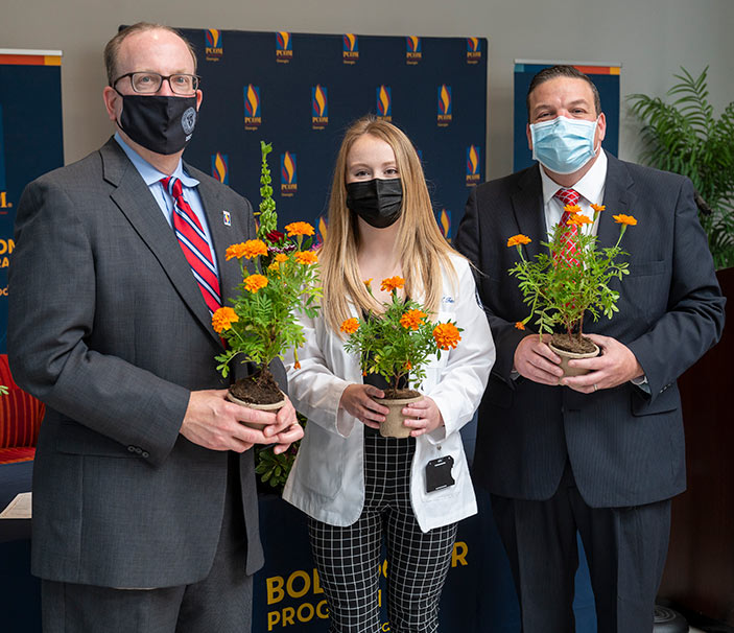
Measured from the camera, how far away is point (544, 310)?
2.05 metres

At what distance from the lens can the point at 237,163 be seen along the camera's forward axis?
539 cm

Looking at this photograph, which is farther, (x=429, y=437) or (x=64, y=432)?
(x=429, y=437)

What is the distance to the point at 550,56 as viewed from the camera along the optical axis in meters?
6.41

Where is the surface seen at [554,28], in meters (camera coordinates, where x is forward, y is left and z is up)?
(6.39, -1.54, 2.35)

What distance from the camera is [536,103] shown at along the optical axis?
2.37 metres

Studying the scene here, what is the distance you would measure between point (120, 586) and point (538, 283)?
4.15ft

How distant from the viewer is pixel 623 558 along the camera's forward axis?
2.24 metres

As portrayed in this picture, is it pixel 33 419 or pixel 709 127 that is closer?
pixel 33 419

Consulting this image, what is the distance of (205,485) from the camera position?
1.76 metres

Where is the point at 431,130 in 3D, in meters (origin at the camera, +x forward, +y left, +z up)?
(5.82, -0.48, 1.39)

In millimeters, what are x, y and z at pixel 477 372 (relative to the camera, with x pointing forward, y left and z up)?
(2195, -310, -157)

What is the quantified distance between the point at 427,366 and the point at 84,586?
3.37ft

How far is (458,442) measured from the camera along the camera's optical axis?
2.22 meters

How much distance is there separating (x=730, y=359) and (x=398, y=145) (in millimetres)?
1978

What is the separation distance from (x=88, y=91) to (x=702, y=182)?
4554mm

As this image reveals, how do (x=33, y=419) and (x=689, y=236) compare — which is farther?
(x=33, y=419)

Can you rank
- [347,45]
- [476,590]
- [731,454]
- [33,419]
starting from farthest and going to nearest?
[347,45], [33,419], [731,454], [476,590]

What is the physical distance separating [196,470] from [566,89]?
151cm

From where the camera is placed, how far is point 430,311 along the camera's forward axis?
6.64ft

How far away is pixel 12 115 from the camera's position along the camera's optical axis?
505 cm

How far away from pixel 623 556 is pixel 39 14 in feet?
16.5

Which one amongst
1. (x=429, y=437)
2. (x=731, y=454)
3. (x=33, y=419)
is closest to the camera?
(x=429, y=437)
